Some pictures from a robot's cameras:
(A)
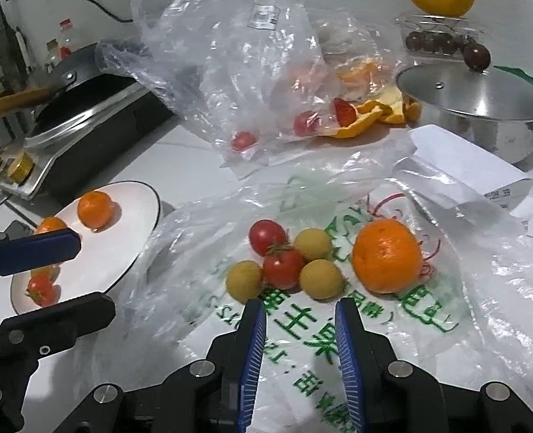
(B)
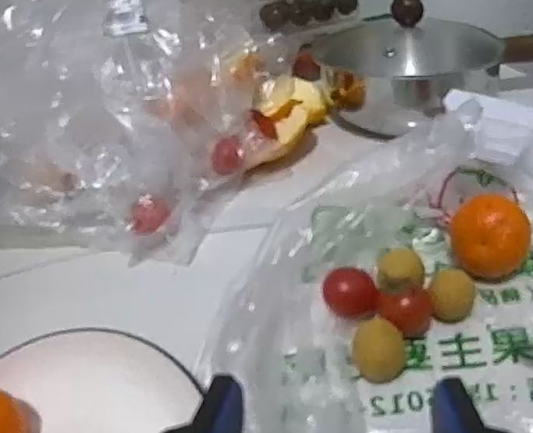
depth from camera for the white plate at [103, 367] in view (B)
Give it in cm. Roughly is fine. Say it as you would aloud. Twenty-two centimetres.
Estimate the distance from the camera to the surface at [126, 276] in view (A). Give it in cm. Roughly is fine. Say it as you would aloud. Twenty-one centimetres.
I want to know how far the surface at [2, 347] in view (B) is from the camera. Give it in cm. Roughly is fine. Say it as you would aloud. Twenty-eight centimetres.
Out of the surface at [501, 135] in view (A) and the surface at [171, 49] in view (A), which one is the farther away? The surface at [171, 49] in view (A).
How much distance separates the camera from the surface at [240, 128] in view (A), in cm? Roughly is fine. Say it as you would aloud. Thirty-four centimetres.
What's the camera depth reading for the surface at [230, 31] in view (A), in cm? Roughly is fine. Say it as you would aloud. Thirty-one centimetres.
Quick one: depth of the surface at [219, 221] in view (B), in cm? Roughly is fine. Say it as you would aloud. Thirty-three centimetres.
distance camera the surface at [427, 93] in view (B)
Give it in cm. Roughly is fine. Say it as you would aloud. Thirty-four centimetres.
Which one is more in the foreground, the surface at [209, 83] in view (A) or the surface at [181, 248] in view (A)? The surface at [181, 248] in view (A).
